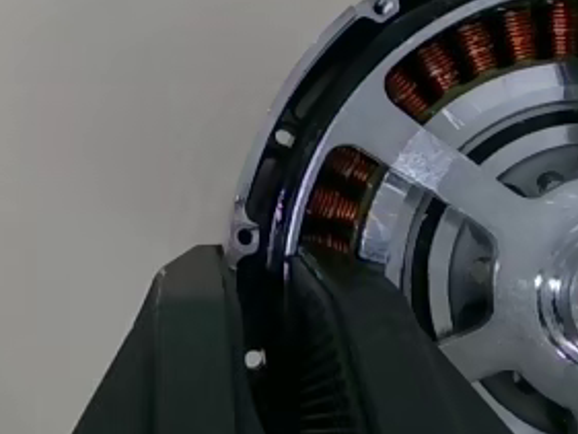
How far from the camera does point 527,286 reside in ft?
0.31

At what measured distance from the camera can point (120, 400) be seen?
68 millimetres

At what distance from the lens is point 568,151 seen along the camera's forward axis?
0.10 m

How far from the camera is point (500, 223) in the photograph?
0.311 feet

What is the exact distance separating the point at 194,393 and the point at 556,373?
0.153 feet

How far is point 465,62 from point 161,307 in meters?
0.05

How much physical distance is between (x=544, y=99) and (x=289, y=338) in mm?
40

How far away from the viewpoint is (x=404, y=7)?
97 mm

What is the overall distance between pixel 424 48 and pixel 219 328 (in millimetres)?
43

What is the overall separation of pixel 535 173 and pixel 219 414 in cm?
5.3

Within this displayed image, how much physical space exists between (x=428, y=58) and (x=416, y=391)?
0.138ft

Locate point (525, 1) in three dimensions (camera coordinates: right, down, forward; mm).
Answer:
(26, -24, 94)

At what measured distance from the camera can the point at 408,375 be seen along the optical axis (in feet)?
0.23

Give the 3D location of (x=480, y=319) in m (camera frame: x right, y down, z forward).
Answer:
(0.022, 0.012, 0.100)

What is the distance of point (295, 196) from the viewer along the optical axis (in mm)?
94

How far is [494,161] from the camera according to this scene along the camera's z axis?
0.10 m

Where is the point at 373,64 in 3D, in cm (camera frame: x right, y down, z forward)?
(0.9, -1.7, 9.4)

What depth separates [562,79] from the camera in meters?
0.10
